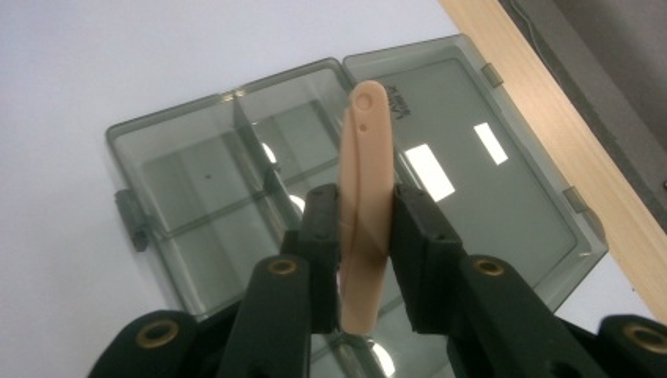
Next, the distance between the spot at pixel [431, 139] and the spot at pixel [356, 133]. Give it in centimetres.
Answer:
17.4 cm.
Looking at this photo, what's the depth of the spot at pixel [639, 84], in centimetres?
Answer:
130.0 cm.
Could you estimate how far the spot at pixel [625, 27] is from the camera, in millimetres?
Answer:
1411 mm.
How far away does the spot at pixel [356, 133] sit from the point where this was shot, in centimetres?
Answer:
8.0 cm.
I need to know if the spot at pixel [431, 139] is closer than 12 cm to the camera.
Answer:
No.
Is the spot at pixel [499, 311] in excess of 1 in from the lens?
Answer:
Yes.
